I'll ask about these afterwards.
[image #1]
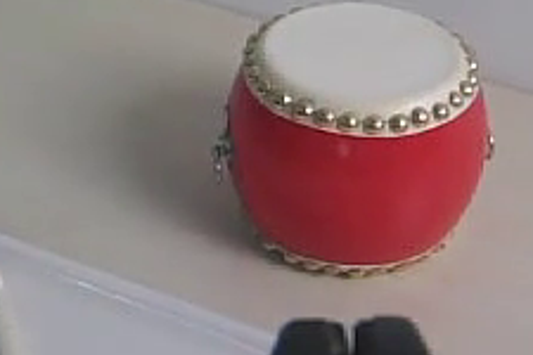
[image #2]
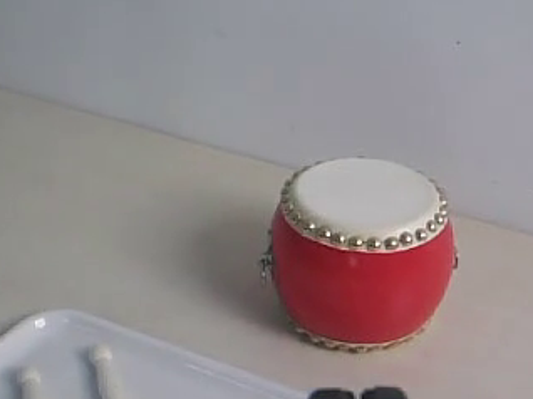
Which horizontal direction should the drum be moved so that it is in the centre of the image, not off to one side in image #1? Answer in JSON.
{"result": "left"}
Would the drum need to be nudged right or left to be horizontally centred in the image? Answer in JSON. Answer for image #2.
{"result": "left"}
